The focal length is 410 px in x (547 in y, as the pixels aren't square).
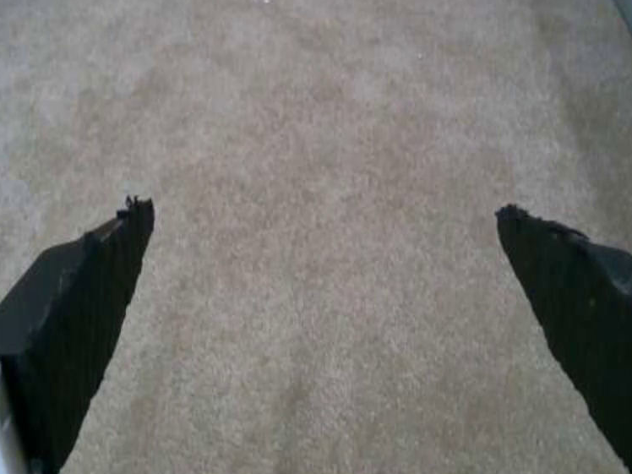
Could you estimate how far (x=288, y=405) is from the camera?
0.30 m

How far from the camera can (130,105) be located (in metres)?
0.49

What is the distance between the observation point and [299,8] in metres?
0.62

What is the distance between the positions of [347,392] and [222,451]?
3.63 inches

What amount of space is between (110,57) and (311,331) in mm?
431

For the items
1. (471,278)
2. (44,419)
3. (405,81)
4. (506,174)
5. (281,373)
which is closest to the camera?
(44,419)

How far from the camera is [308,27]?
0.59m

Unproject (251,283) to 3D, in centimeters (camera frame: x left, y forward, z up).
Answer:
(5.6, 35.3, -3.0)

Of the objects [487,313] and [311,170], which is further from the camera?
[311,170]

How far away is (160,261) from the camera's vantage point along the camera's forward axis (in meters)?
0.36

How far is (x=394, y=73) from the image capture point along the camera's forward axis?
0.53m

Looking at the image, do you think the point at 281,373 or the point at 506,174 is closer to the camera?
the point at 281,373

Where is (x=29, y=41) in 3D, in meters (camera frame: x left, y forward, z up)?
(0.420, 0.570, 0.215)

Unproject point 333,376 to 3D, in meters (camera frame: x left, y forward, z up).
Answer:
(-0.012, 0.309, -0.077)

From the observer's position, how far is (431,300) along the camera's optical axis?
1.132 ft

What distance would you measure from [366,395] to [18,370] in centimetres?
26.0

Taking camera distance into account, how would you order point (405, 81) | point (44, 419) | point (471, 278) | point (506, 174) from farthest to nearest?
point (405, 81) → point (506, 174) → point (471, 278) → point (44, 419)

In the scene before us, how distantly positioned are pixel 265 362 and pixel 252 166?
0.576ft

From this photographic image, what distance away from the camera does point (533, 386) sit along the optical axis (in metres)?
0.31

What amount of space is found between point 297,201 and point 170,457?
0.20 m

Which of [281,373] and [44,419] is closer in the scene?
[44,419]

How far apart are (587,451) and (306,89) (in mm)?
382

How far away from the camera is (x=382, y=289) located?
0.35 metres
